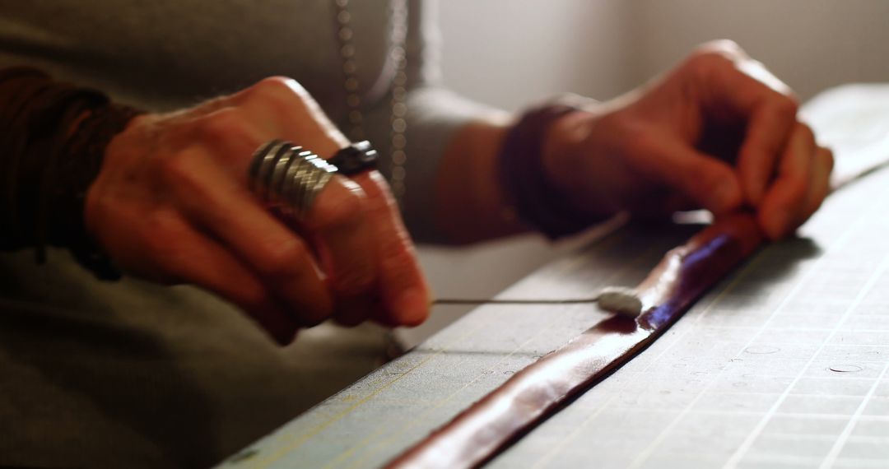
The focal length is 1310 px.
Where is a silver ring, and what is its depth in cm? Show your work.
Location: (288, 177)
Endpoints: (251, 163), (323, 189)
Size in pixels = sqrt((323 - 251)**2 + (189 - 163)**2) = 77 px
Actual size ~ 2.3 cm
Distance = focal length * actual size / size in pixels = 1310 * 2.3 / 77 = 39.1 cm
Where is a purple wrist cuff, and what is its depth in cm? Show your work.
Location: (534, 177)
Endpoints: (522, 116), (552, 237)
Size in pixels = sqrt((552 - 522)**2 + (237 - 116)**2) = 125 px
Actual size ~ 6.4 cm
Distance = focal length * actual size / size in pixels = 1310 * 6.4 / 125 = 67.1 cm
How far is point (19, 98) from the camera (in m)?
0.465
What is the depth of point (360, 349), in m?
0.605
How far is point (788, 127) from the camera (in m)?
0.578
